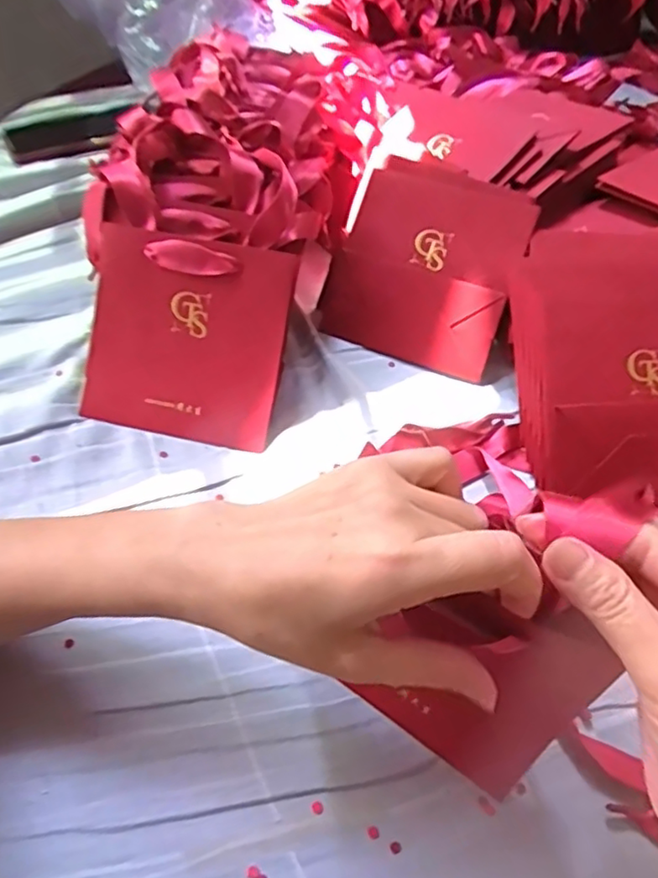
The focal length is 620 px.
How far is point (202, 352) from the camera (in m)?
0.434
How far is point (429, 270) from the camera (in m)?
0.492
